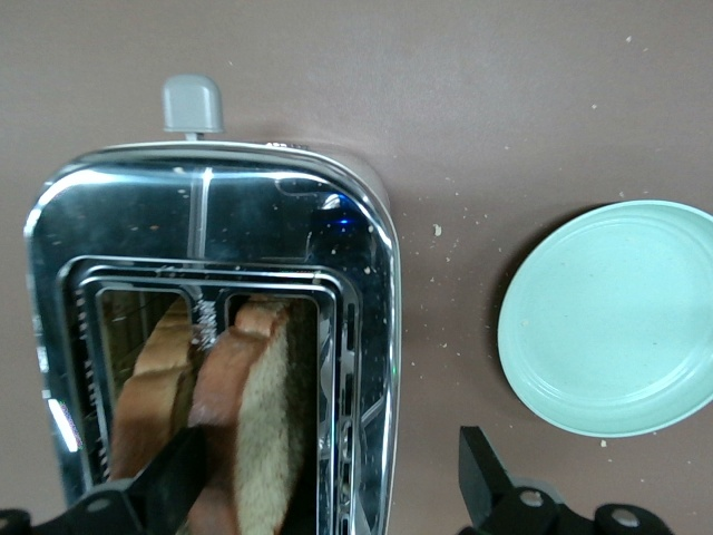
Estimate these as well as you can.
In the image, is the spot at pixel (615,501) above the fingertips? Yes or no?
No.
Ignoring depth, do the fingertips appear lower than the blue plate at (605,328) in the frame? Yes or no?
Yes.
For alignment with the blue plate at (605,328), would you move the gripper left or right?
The blue plate at (605,328)? right.
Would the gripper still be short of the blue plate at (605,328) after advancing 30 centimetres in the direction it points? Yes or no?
No
